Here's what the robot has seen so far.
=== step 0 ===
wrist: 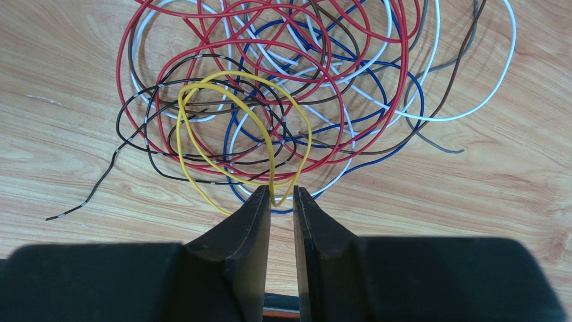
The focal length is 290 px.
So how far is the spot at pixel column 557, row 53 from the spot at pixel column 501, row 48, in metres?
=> ~0.049 m
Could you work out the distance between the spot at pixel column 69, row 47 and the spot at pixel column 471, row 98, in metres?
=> ~0.255 m
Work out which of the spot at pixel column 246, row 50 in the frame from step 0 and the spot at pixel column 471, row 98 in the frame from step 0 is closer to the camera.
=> the spot at pixel column 246, row 50 in the frame from step 0
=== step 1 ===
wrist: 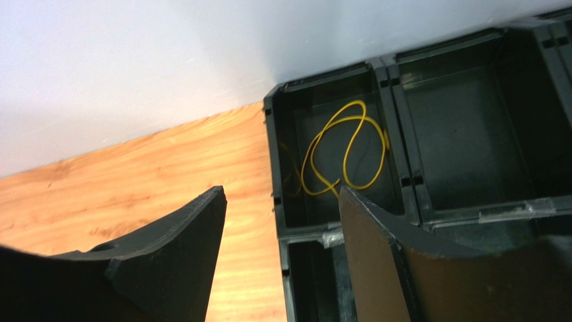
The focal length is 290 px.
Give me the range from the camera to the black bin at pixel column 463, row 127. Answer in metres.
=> ~0.299 m
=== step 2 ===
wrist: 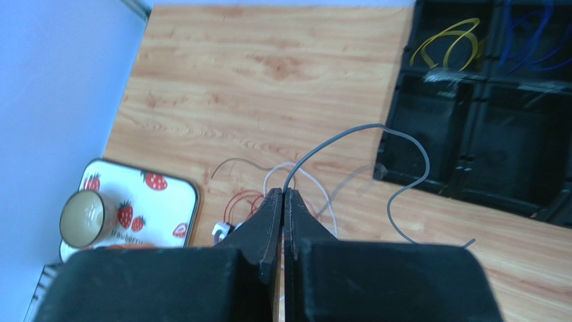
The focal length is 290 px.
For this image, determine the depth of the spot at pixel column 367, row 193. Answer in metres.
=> ~0.516 m
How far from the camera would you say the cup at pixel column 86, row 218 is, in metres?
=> ~0.674 m
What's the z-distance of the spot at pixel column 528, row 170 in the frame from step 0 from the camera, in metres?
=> ~0.247 m
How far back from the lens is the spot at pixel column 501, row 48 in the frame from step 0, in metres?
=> ~0.195 m
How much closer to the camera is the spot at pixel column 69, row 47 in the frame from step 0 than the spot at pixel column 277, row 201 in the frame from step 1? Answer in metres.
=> 0.119 m
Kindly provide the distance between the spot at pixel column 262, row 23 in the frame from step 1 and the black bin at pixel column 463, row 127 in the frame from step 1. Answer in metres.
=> ~0.229 m
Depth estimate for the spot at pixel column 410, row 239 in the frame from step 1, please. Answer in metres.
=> ~0.078 m
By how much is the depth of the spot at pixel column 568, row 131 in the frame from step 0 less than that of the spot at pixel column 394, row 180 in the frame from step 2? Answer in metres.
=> 0.235 m
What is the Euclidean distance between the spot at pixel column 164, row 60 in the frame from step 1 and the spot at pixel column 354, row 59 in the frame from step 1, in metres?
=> ~0.197 m
